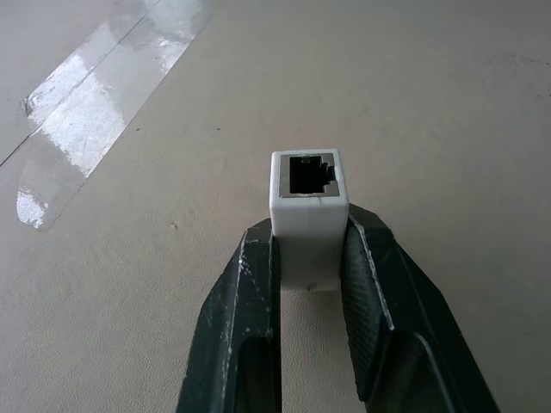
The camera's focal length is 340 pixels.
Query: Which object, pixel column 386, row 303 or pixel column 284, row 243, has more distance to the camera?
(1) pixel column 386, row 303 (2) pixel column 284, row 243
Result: (2) pixel column 284, row 243
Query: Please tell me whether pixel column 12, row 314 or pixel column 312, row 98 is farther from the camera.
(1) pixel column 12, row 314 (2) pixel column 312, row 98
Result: (2) pixel column 312, row 98
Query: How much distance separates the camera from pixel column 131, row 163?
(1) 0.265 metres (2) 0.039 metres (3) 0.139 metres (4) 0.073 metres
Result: (3) 0.139 metres
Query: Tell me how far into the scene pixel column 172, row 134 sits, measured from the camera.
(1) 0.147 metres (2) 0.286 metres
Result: (1) 0.147 metres
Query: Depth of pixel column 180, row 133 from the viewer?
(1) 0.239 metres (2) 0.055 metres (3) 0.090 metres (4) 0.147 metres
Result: (4) 0.147 metres
